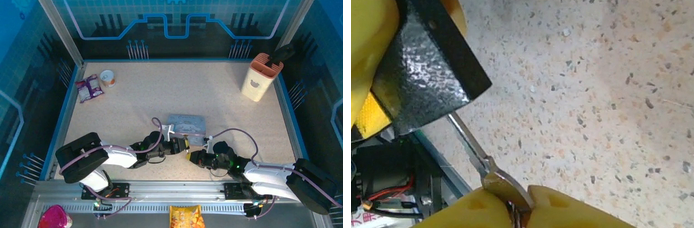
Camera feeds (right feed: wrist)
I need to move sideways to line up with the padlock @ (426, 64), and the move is 1.9cm to the left.
